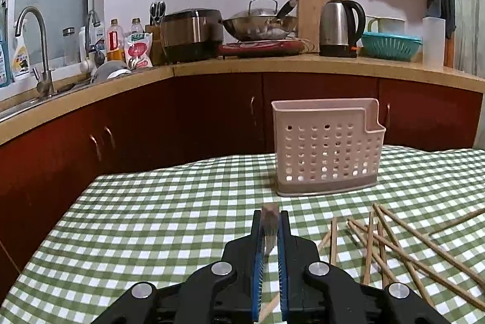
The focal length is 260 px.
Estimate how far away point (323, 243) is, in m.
0.31
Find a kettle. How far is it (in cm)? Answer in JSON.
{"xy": [339, 34], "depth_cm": 84.1}
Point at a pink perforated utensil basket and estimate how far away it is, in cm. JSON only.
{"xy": [327, 141], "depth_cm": 37.8}
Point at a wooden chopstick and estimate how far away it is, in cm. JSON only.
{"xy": [406, 226], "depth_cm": 32.1}
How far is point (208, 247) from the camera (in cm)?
31.1
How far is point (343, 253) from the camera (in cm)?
29.4
